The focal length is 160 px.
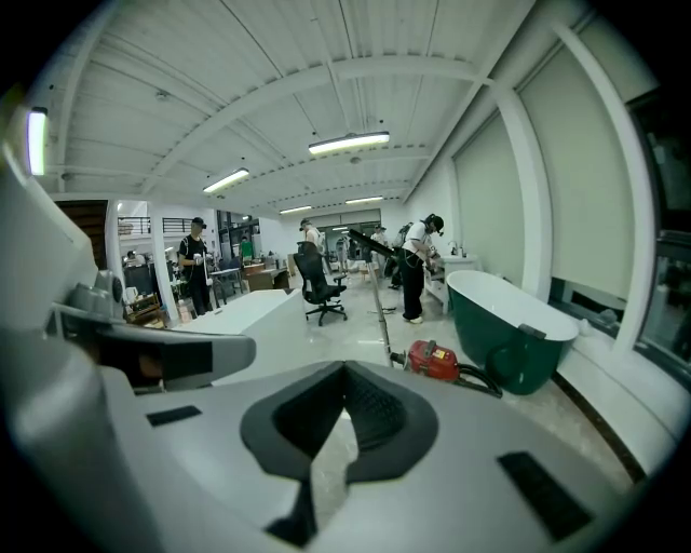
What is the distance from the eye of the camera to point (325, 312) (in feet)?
7.761

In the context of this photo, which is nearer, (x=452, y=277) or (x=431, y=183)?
(x=452, y=277)

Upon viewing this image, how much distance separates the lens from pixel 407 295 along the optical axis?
2020 millimetres

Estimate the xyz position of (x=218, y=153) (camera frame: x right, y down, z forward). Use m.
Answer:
(-2.161, -2.100, 1.910)

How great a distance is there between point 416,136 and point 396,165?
49.75 inches

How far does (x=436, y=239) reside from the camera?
337.7 centimetres

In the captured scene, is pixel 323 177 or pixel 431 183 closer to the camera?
pixel 431 183

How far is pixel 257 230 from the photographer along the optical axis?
4.637 metres

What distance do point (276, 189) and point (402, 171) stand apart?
3.474m

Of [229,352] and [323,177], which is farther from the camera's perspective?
[323,177]

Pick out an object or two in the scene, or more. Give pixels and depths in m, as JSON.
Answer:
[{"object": "vacuum", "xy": [433, 361], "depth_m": 0.742}]

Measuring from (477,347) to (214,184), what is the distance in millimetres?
4478

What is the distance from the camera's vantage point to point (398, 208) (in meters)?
4.962

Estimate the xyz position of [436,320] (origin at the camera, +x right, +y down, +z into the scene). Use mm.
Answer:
(1199, 558, 1989)

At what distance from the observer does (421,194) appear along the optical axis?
393.0cm

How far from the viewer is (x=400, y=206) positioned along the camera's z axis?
16.240ft

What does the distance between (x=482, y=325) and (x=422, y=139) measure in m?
3.193

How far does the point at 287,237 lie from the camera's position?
494.5 cm
